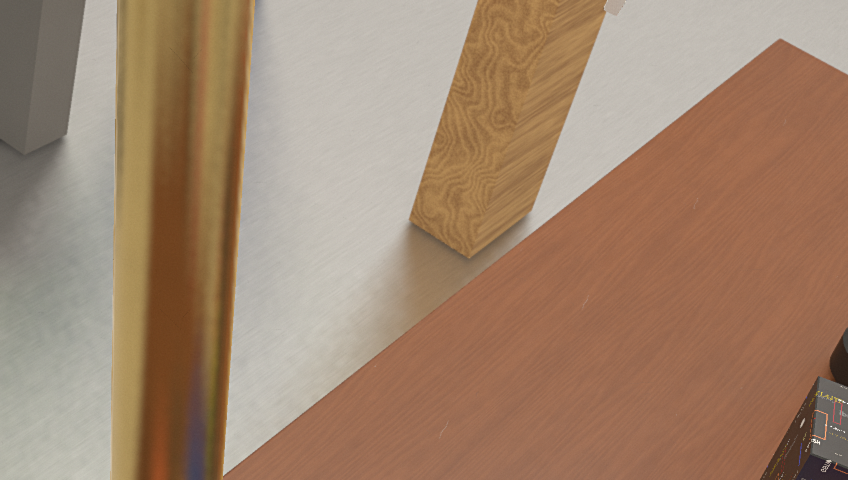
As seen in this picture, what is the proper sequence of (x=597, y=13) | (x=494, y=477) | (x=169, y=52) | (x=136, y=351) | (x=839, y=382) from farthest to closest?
(x=597, y=13), (x=839, y=382), (x=494, y=477), (x=136, y=351), (x=169, y=52)

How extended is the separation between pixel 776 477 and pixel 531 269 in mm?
386

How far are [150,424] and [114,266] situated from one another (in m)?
0.07

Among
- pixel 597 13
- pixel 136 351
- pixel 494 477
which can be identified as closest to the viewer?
pixel 136 351

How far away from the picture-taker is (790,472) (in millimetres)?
880

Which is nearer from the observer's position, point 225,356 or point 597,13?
point 225,356

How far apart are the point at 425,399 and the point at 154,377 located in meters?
0.46

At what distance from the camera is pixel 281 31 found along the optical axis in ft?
8.83

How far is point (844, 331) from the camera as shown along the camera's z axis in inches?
49.29

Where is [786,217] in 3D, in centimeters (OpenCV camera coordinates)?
(33.1, -2.1, 141.9)

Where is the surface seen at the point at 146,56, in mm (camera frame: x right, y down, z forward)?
(-104, -69, 584)

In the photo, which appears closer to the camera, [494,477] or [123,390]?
[123,390]

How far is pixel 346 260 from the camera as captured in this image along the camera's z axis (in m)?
2.25

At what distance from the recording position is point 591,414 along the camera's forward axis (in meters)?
1.14

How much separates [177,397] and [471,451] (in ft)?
1.44

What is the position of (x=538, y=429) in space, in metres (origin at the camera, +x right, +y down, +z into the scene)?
(0.082, 0.136, 1.115)

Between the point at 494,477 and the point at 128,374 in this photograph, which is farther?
the point at 494,477

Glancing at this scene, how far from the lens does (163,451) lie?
68.9 cm

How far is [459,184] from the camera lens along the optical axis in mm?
2271

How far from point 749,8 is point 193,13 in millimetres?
2794

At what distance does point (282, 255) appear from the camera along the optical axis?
7.281 ft

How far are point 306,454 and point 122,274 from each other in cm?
41.4

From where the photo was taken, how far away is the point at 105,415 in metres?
1.90
